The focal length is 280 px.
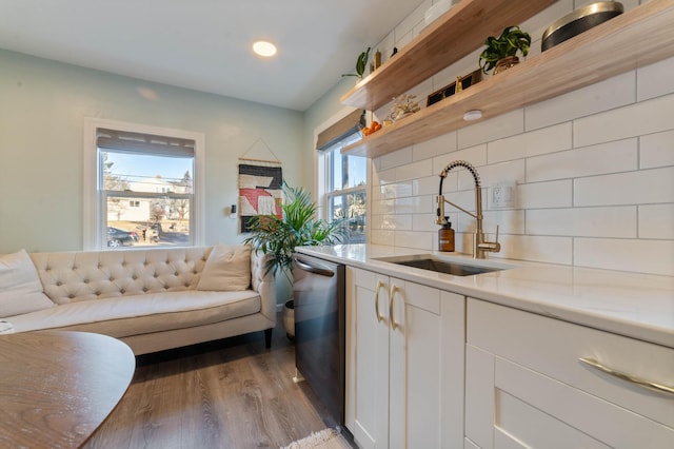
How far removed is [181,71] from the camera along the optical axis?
2.45 meters

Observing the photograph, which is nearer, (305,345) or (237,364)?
(305,345)

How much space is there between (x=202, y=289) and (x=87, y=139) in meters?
1.61

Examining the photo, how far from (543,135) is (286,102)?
261cm

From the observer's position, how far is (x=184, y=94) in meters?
2.76

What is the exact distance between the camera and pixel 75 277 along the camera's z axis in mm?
2156

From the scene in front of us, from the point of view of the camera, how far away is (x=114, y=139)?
247 cm

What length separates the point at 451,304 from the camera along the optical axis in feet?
2.60

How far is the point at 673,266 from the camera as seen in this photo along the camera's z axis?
815mm

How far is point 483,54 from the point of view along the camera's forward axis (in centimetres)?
113

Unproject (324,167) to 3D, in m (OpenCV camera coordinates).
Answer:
(-0.13, -0.62, 3.03)

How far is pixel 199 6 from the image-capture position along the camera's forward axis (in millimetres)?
1726

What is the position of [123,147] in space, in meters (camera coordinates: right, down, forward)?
(-1.92, -0.70, 2.51)

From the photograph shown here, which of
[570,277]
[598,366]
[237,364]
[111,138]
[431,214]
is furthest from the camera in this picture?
[111,138]

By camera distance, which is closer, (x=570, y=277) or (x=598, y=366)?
(x=598, y=366)

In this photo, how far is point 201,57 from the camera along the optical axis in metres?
2.26

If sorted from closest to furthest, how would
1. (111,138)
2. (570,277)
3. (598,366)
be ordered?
(598,366) < (570,277) < (111,138)

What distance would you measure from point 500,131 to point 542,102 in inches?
7.2

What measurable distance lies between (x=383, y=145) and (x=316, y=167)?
134 cm

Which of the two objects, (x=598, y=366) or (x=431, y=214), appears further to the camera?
(x=431, y=214)

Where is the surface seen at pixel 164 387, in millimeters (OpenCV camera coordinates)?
(-1098, 1038, 1777)

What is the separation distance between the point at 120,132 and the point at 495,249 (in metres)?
3.07

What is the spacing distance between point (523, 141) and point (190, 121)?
2855mm
